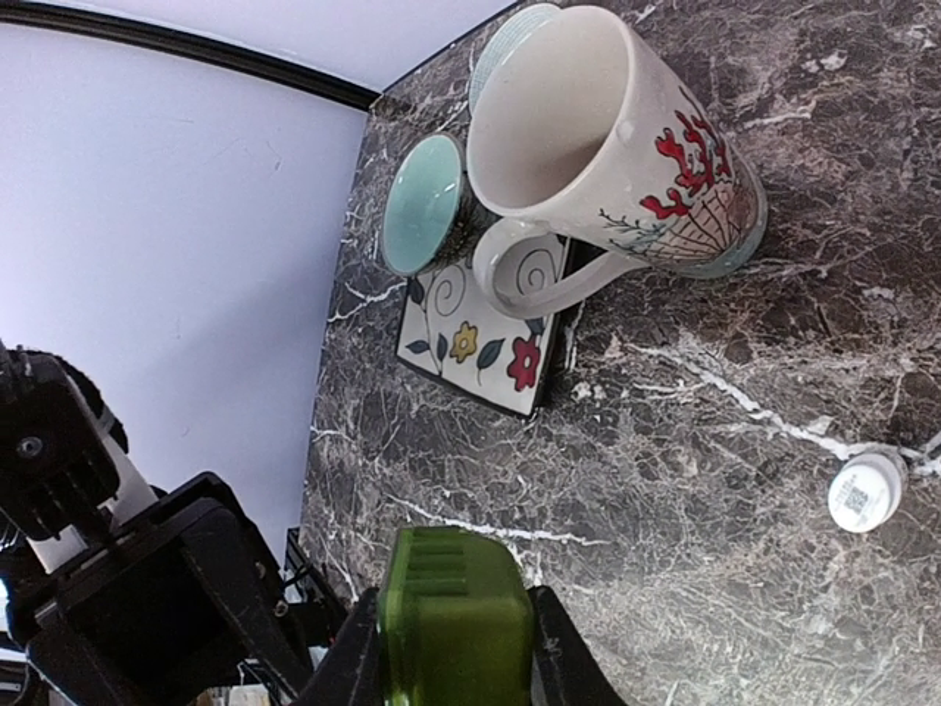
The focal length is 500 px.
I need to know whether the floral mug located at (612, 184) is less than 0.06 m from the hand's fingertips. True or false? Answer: False
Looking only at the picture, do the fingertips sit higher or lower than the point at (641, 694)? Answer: Higher
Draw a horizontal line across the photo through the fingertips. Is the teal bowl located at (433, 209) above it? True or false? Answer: True
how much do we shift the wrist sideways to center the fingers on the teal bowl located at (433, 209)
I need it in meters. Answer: Left by 0.02 m
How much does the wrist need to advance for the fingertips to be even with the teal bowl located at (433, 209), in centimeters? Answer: Roughly 37 cm
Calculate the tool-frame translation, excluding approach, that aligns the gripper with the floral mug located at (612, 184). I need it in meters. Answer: Right by 0.05 m, then up by 0.07 m
